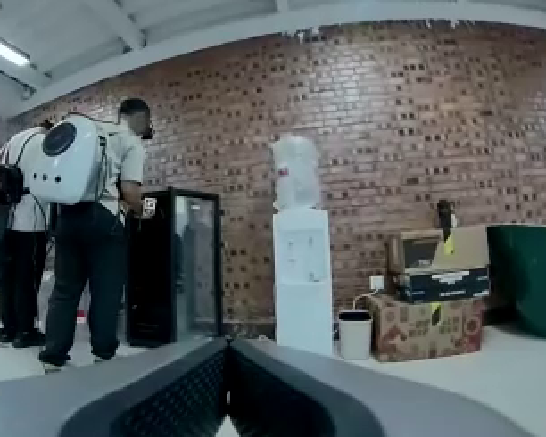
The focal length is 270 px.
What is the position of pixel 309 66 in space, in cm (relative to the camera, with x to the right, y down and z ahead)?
(32.9, -124.8, 205.3)

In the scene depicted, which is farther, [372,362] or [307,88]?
[307,88]

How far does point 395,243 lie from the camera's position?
1.638m

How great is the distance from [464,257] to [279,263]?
3.517ft

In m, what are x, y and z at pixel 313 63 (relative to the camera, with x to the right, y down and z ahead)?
(0.362, -1.282, 2.053)

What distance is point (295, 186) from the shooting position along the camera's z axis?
62.20 inches

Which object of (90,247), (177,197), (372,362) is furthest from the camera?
(177,197)

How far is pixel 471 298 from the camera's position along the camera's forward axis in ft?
4.425

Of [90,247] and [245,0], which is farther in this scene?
[245,0]

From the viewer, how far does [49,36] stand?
181.3 cm

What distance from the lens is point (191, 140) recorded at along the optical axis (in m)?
2.090

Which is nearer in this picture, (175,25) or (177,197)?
(177,197)

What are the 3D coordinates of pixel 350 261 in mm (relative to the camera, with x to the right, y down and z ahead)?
(546, 300, 1875)

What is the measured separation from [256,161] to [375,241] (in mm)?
1050

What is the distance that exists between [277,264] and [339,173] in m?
0.860

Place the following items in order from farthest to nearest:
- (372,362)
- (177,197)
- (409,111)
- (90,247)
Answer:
(409,111)
(177,197)
(372,362)
(90,247)

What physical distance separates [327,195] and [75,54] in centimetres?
298.9

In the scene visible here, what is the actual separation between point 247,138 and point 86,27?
6.628 feet

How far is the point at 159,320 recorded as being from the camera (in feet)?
5.194

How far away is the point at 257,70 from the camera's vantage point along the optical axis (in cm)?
209.7

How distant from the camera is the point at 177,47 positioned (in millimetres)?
2171

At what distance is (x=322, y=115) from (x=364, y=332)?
1540mm

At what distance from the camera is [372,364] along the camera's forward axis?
1350 mm
